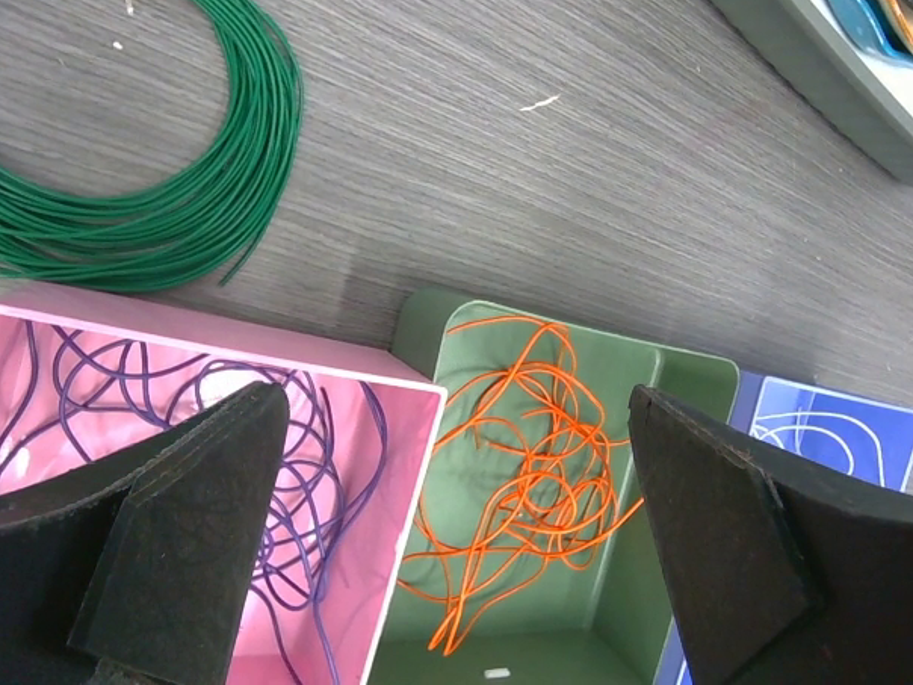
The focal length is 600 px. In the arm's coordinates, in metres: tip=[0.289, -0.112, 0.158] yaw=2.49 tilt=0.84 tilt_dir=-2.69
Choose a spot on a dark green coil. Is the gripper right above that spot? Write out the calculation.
Dark green coil: pixel (259, 111)
Where the gripper would land: (322, 324)
Offset right in the image ≈ -0.026 m
Offset up in the image ≈ 0.091 m
Image right, in the arm's axes = (cos(yaw), sin(yaw)) = (cos(2.49), sin(2.49)) = (-0.795, 0.606)
Image up, in the arm's axes = (-sin(yaw), cos(yaw)) = (-0.606, -0.795)
Move = offset right × image right + offset up × image up = -0.026 × (-0.795, 0.606) + 0.091 × (-0.606, -0.795) = (-0.034, -0.088) m
New position = tip + move = (0.289, -0.112) + (-0.034, -0.088) = (0.255, -0.200) m
Length of the move = √((-0.034)² + (-0.088)²) = 0.094 m
Lined up (within 0.02 m)? 0.094 ≥ 0.02, so no
